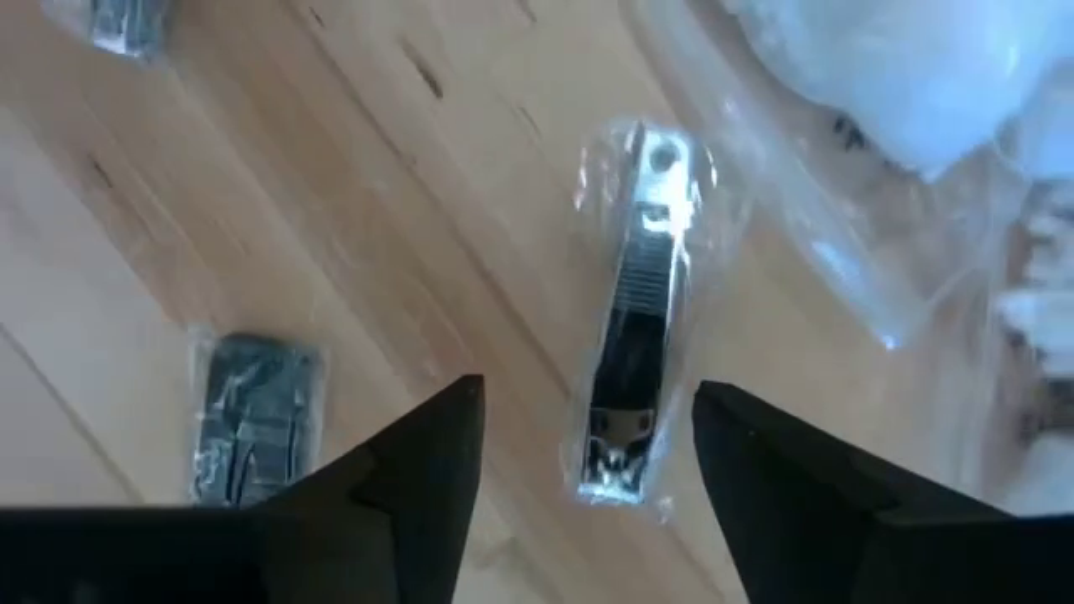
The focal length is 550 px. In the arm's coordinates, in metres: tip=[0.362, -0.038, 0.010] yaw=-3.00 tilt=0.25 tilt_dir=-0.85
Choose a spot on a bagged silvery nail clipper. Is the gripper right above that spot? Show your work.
Bagged silvery nail clipper: pixel (635, 361)
Where the gripper would land: (591, 384)
Gap right in the picture ≈ 0.010 m
Gap up in the picture ≈ 0.005 m
Picture right, in the arm's axes = (cos(yaw), sin(yaw)) = (cos(-3.00), sin(-3.00)) = (-0.990, -0.141)
Picture up, in the arm's axes = (-sin(yaw), cos(yaw)) = (0.141, -0.990)
Move = gap right * picture right + gap up * picture up = 0.010 * (-0.990, -0.141) + 0.005 * (0.141, -0.990) = (-0.009, -0.006) m
New position = tip + move = (0.362, -0.038) + (-0.009, -0.006) = (0.353, -0.044) m
Length of the move = sqrt((-0.009)^2 + (-0.006)^2) = 0.011 m
Lined up (within 0.02 m)? 0.011 < 0.02, so yes
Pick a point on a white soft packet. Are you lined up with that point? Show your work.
White soft packet: pixel (915, 84)
Where the gripper would land: (591, 384)
Gap right in the picture ≈ 0.055 m
Gap up in the picture ≈ 0.058 m
Picture right, in the arm's axes = (cos(yaw), sin(yaw)) = (cos(-3.00), sin(-3.00)) = (-0.990, -0.141)
Picture up, in the arm's axes = (-sin(yaw), cos(yaw)) = (0.141, -0.990)
Move = gap right * picture right + gap up * picture up = 0.055 * (-0.990, -0.141) + 0.058 * (0.141, -0.990) = (-0.046, -0.065) m
New position = tip + move = (0.362, -0.038) + (-0.046, -0.065) = (0.316, -0.103) m
Length of the move = sqrt((-0.046)^2 + (-0.065)^2) = 0.080 m
Lined up (within 0.02 m)? 0.080 >= 0.02, so no
